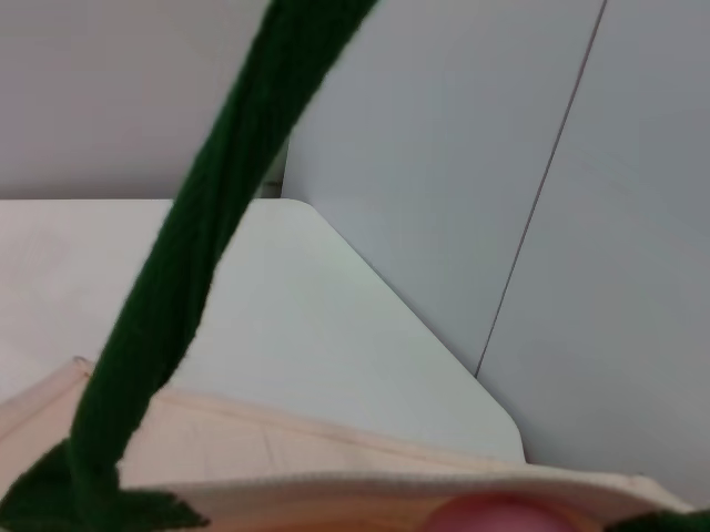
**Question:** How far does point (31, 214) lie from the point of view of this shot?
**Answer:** 62.2 centimetres

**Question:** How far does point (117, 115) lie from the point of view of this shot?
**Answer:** 68.8 centimetres

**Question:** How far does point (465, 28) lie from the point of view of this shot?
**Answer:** 51.3 centimetres

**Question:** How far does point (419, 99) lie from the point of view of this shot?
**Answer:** 57.2 centimetres

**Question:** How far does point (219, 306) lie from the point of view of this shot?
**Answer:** 54.6 centimetres

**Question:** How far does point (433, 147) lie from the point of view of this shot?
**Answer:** 56.0 centimetres

